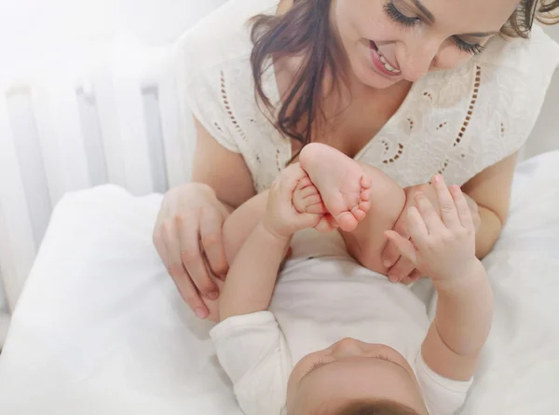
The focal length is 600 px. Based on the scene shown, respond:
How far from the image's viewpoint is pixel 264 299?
2.63ft

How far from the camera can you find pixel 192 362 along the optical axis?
0.81 m

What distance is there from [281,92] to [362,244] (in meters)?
0.26

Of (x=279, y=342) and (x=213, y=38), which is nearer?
(x=279, y=342)

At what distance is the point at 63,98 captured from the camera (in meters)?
1.09

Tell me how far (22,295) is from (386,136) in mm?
580

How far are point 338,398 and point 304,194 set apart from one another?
0.79ft

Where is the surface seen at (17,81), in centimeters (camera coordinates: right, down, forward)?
(-46, -22, 107)

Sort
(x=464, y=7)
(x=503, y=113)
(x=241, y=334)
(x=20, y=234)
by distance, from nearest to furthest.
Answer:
1. (x=464, y=7)
2. (x=241, y=334)
3. (x=503, y=113)
4. (x=20, y=234)

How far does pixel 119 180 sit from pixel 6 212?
22cm

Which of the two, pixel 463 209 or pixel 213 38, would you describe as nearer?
pixel 463 209

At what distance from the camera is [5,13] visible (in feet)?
3.32

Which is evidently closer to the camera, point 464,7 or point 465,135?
point 464,7

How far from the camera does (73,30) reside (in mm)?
1074

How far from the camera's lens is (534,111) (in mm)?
916

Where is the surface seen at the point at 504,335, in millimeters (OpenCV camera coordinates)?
(290, 165, 780)

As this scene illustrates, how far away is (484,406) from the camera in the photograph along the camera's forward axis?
71cm

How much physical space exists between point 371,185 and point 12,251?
0.78 m

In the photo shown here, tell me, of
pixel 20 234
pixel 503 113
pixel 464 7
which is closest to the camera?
pixel 464 7

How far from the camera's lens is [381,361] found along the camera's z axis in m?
0.71

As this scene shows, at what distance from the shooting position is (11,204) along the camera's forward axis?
1.16 meters

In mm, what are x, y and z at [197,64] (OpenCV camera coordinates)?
(-129, -224, 949)

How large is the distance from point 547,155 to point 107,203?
83cm
